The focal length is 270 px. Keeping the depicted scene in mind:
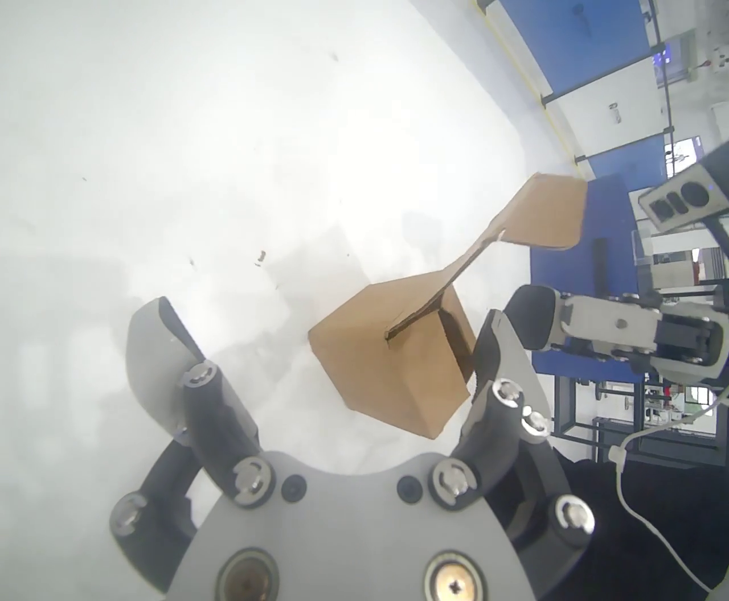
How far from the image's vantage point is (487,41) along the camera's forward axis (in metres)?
2.210

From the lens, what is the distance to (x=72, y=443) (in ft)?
0.399

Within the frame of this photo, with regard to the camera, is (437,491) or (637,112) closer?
(437,491)

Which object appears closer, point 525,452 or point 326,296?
point 525,452

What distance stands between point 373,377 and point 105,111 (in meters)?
0.216

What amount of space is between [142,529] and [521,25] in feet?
12.328

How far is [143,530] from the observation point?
0.198ft

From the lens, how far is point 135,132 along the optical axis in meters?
0.146

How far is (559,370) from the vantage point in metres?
0.529

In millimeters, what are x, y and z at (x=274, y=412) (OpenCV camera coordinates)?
(-56, 79, 188)

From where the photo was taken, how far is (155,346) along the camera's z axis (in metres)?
0.078

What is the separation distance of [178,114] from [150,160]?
0.037 metres

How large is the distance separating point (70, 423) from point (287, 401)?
0.384 feet

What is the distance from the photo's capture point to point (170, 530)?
2.53 inches

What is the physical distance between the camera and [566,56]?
243.5 cm

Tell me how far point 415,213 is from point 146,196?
245 millimetres

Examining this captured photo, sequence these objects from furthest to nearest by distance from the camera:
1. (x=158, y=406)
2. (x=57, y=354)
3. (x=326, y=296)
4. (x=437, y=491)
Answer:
(x=326, y=296), (x=57, y=354), (x=158, y=406), (x=437, y=491)

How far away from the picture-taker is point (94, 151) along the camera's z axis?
0.134 m

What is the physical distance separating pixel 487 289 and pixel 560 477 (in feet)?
1.205

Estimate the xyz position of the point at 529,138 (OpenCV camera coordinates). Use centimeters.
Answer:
(173.2, -160.0, 259.4)

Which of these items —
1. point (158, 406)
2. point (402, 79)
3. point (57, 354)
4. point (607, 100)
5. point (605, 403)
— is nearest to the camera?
point (158, 406)

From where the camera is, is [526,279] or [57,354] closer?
[57,354]

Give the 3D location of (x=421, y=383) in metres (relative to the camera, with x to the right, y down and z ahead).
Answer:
(0.040, 0.049, 0.160)
